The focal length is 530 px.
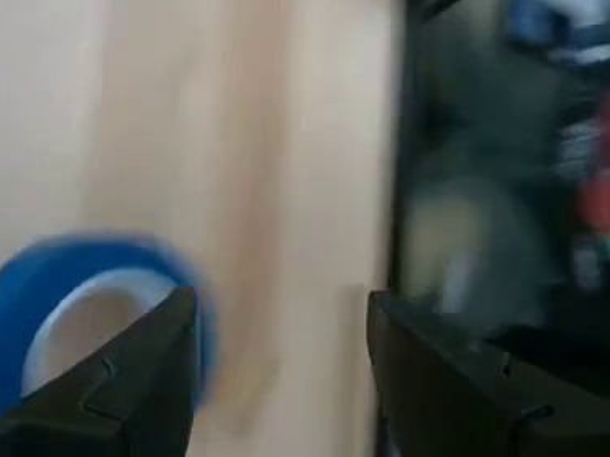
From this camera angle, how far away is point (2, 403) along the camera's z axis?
123 mm

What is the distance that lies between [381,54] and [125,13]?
0.13 m

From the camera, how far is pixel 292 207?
0.695 ft

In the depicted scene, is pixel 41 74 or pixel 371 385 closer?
pixel 41 74

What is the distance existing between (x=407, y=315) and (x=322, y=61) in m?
0.15

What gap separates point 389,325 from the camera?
9.6cm

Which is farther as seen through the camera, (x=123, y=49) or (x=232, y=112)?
(x=232, y=112)

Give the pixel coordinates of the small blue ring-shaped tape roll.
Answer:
(77, 313)

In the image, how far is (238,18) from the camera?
0.625ft

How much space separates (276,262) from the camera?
20.6 cm

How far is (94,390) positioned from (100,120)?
0.360ft

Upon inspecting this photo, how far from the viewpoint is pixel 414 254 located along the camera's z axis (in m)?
0.29

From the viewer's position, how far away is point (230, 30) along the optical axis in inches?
7.40

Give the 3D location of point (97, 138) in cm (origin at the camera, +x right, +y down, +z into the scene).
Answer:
(-6.2, -2.7, 15.2)

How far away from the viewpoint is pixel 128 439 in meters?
0.06

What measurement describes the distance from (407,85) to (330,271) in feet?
0.34

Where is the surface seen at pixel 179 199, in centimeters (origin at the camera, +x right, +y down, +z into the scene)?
(-4.2, -1.0, 17.3)

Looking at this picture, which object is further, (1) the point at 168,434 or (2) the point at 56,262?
(2) the point at 56,262
